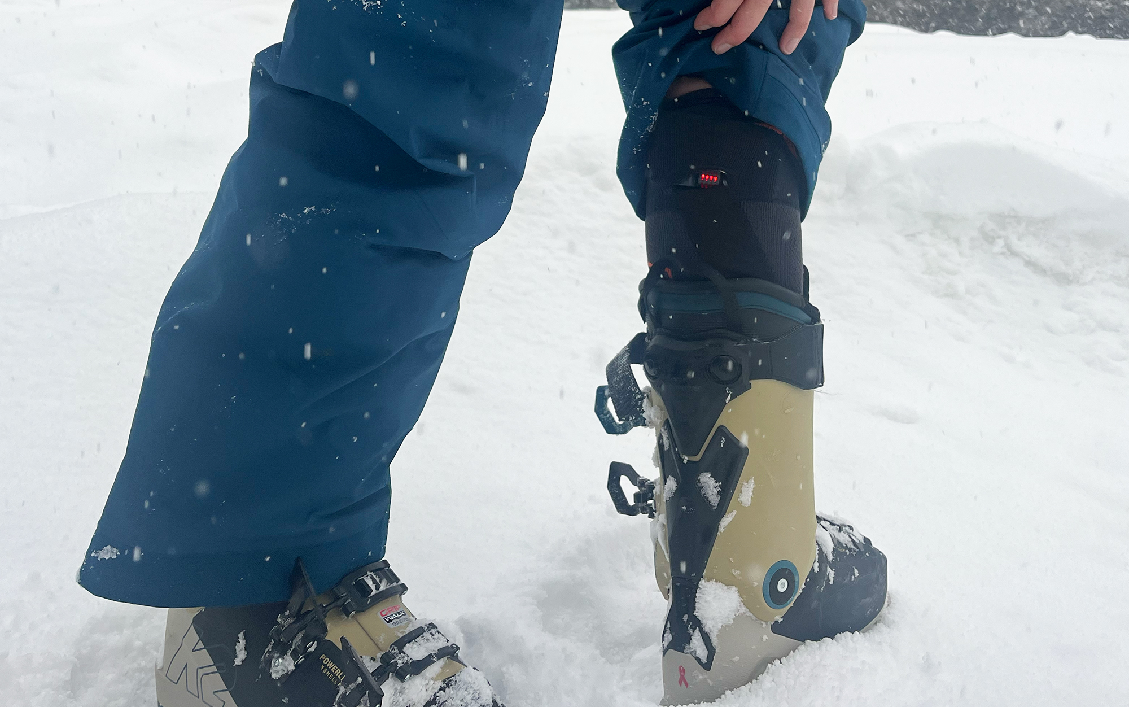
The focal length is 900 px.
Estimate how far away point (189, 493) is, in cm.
59.0
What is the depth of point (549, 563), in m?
0.851
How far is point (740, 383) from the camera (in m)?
0.676
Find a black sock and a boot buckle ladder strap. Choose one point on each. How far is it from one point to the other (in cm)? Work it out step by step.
Black sock: at (723, 194), depth ≈ 68.6 cm
Boot buckle ladder strap: at (395, 663), depth ≈ 61.4 cm
Difference in the image plane ≈ 40.8 cm
Depth difference = 68.6 - 61.4 = 7.2 cm
Distance = sqrt(difference in the image plane^2 + depth difference^2) = sqrt(40.8^2 + 7.2^2) = 41.4 cm
